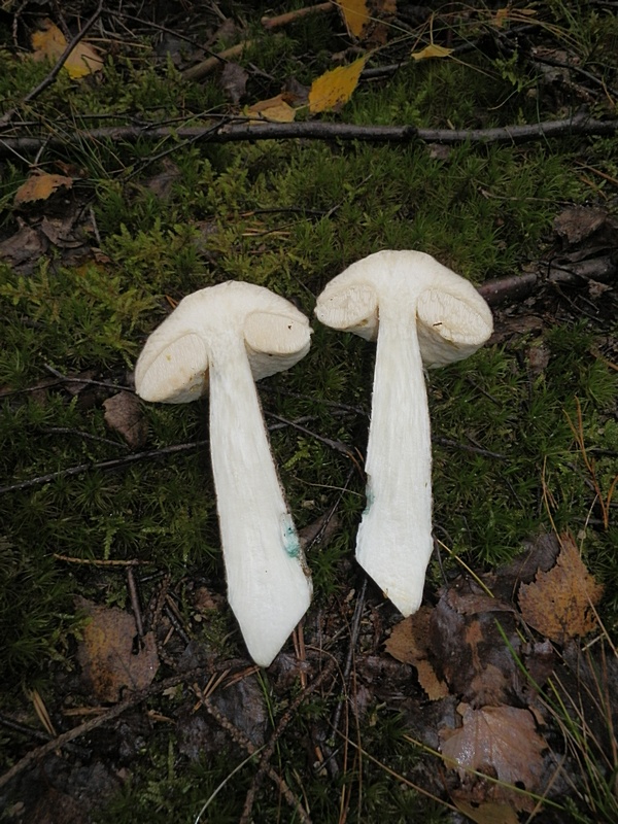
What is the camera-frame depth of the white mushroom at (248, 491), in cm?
27.4
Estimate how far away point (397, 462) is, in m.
0.263
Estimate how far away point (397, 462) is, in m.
0.263
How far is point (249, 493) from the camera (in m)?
0.254
